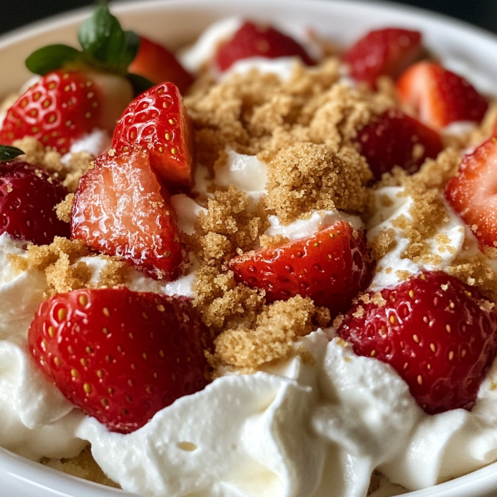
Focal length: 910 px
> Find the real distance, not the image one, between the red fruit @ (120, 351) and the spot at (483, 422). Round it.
around 8 cm
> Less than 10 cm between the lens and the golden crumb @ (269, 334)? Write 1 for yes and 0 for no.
0
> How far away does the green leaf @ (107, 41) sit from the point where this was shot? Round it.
around 22 cm
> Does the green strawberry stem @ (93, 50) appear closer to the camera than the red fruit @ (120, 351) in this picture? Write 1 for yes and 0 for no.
0
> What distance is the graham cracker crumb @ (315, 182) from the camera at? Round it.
around 20 cm
